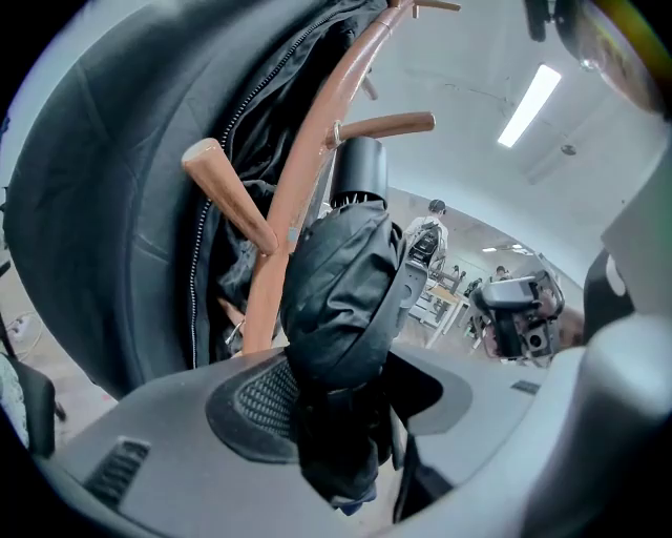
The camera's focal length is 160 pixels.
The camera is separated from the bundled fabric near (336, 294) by 81 mm.
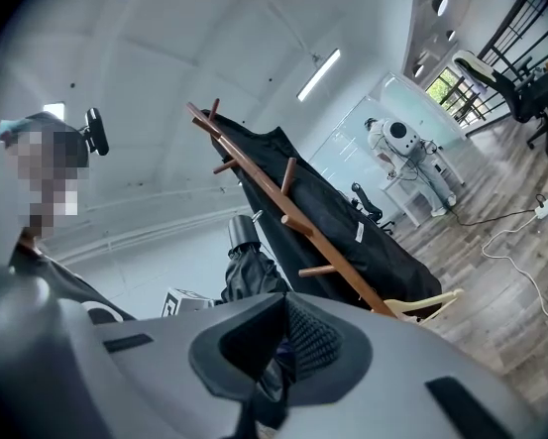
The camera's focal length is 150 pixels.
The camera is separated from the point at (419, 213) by 1794 mm.
